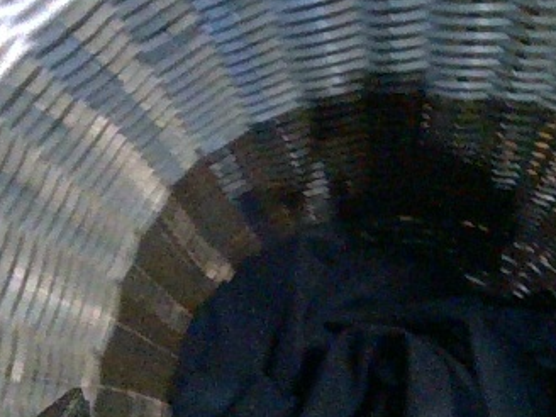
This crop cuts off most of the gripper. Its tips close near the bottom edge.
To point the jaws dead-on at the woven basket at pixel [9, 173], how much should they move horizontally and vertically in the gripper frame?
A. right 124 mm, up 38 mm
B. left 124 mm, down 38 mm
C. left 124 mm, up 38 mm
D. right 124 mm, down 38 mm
B
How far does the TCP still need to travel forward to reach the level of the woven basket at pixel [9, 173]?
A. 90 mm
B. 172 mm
B
